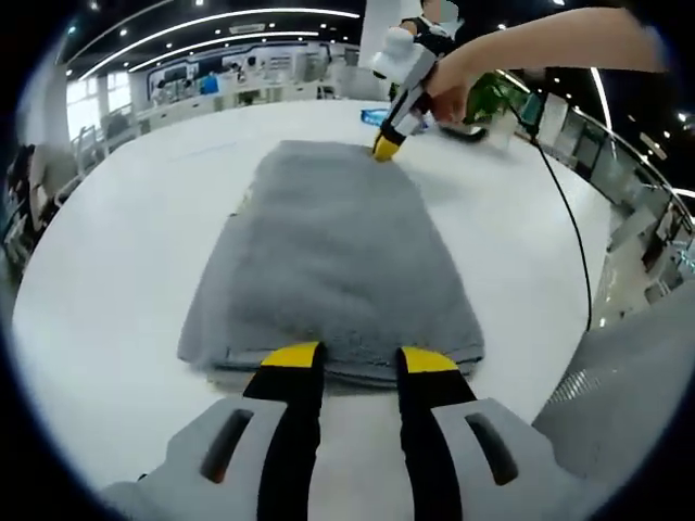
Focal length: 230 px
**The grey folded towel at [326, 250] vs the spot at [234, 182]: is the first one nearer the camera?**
yes

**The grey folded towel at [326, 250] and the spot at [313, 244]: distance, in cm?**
About 1.2 cm.

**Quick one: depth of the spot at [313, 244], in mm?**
177 mm, roughly.

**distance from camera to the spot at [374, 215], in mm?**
It's about 212 mm away.

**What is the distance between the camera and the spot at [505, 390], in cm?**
About 11.0 cm.

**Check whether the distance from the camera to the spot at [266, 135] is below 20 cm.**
no

